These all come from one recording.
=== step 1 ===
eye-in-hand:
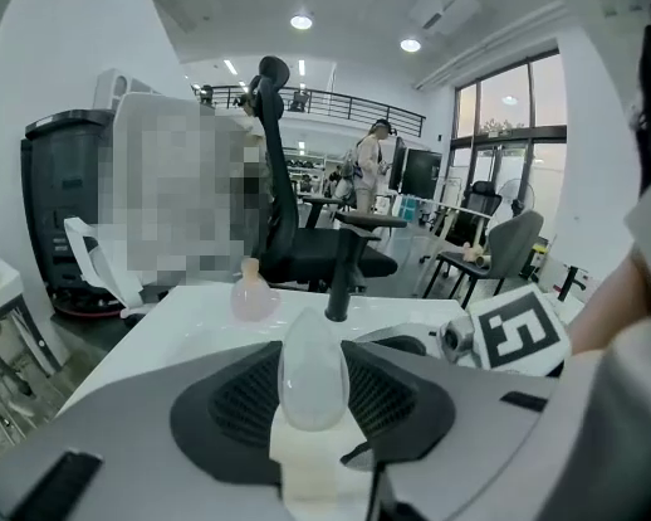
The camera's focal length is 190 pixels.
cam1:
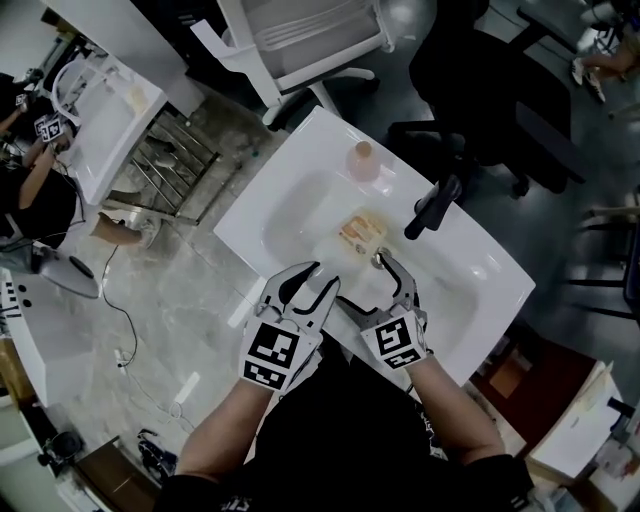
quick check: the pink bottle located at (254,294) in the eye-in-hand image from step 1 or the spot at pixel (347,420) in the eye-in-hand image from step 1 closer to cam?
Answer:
I'd say the spot at pixel (347,420) in the eye-in-hand image from step 1.
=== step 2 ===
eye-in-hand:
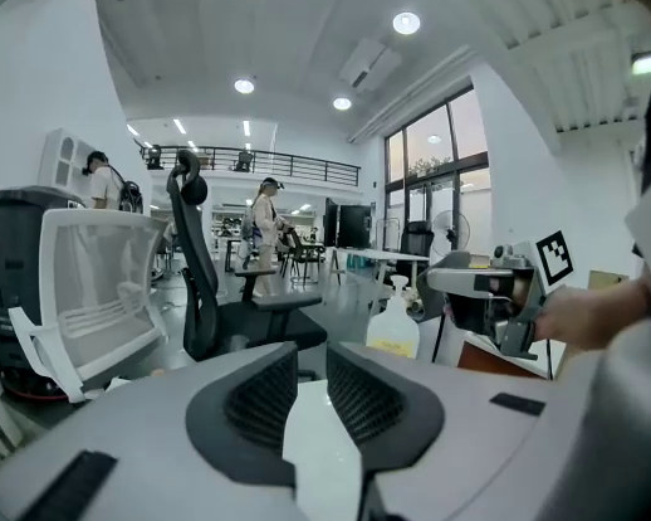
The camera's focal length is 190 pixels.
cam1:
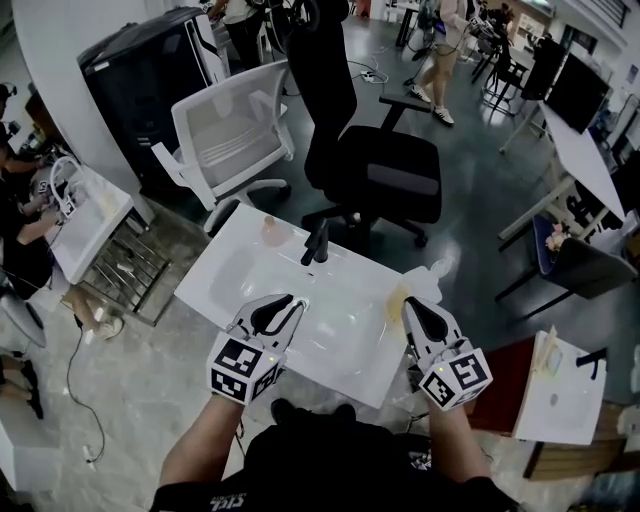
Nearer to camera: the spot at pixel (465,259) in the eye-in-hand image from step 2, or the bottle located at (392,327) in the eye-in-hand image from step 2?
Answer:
Looks like the bottle located at (392,327) in the eye-in-hand image from step 2.
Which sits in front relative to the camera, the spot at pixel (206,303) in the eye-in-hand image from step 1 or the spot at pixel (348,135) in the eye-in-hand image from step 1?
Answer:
That's the spot at pixel (206,303) in the eye-in-hand image from step 1.
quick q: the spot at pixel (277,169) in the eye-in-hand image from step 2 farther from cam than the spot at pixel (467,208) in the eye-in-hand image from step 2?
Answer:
Yes
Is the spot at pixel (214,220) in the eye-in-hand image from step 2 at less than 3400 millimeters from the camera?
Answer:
No
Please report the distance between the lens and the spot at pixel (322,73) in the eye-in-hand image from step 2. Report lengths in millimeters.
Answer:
I'd say 3723 millimeters.
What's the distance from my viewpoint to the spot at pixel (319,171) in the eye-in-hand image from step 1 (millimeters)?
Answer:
Its depth is about 5172 millimeters.
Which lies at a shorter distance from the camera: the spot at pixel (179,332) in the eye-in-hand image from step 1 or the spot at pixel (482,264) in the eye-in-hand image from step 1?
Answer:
It's the spot at pixel (179,332) in the eye-in-hand image from step 1.
